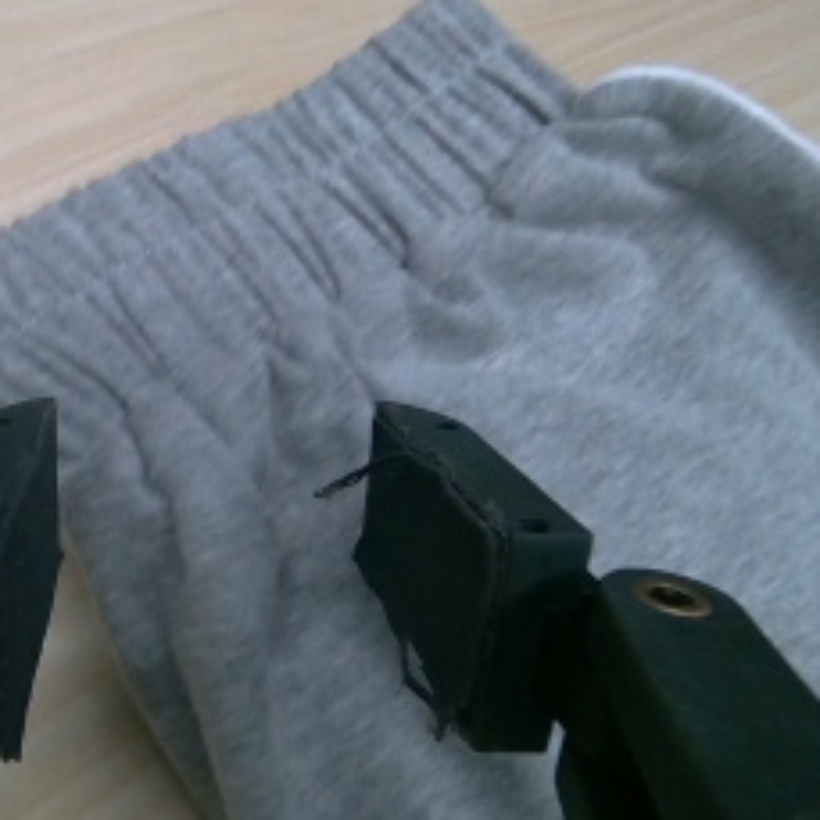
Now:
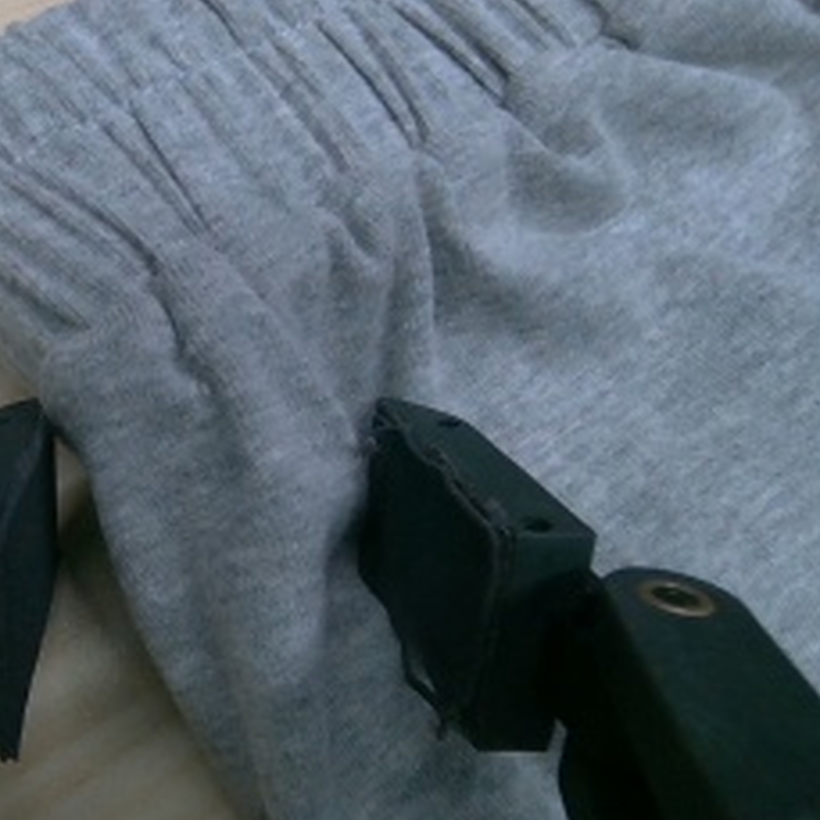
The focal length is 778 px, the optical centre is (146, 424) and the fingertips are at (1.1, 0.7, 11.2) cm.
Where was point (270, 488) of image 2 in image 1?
[215, 577]
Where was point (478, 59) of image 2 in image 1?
[385, 225]
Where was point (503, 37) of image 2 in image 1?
[405, 208]
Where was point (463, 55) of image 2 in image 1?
[374, 222]
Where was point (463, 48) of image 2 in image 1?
[374, 216]
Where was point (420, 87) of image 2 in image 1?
[336, 253]
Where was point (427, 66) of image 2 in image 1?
[343, 234]
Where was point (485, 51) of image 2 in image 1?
[391, 220]
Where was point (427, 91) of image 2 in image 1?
[343, 256]
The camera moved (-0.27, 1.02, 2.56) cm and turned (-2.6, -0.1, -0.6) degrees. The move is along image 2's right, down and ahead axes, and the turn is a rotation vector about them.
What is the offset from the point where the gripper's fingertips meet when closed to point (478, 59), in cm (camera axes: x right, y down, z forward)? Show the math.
Match in image 1: (385, 225)
Lens distortion: small
With the camera's turn undone = (385, 225) rotated by (2.6, 0.1, 0.6) degrees = (392, 189)
Parallax in y = 189 − 59 = 130 px
Pixels from centre = 189 − 424 = -235 px
Depth = (focal length × move down − pixels from centre × move ahead) / parallax = (778 × 1.02 − (-235) × 2.56) / 130 = (793.56 − (-601.6)) / 130 = 1395.16 / 130 = 10.7 cm
Right of the camera = (x − centre x) × depth / focal length = (478 − 146) × 10.7 / 778 = 4.6 cm
Down from the camera = (y − centre y) × depth / focal length = (59 − 424) × 10.7 / 778 = -5.0 cm
From the fingertips = (right, down, depth) − fingertips = (4.6, -5.0, 10.7) − (1.1, 0.7, 11.2) = (3.5, -5.7, -0.5) cm
Would the fingertips close on that exact spot? no
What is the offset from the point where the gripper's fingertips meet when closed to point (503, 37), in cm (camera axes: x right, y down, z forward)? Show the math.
Match in image 1: (405, 208)
Lens distortion: small
With the camera's turn undone = (405, 208) rotated by (2.6, 0.1, 0.6) degrees = (413, 172)
Parallax in y = 172 − 37 = 135 px
Pixels from centre = 172 − 424 = -252 px
Depth = (focal length × move down − pixels from centre × move ahead) / parallax = (778 × 1.02 − (-252) × 2.56) / 135 = (793.56 − (-645.12)) / 135 = 1438.68 / 135 = 10.7 cm
Right of the camera = (x − centre x) × depth / focal length = (503 − 146) × 10.7 / 778 = 4.9 cm
Down from the camera = (y − centre y) × depth / focal length = (37 − 424) × 10.7 / 778 = -5.3 cm
From the fingertips = (right, down, depth) − fingertips = (4.9, -5.3, 10.7) − (1.1, 0.7, 11.2) = (3.8, -6.0, -0.5) cm
Would the fingertips close on that exact spot? no
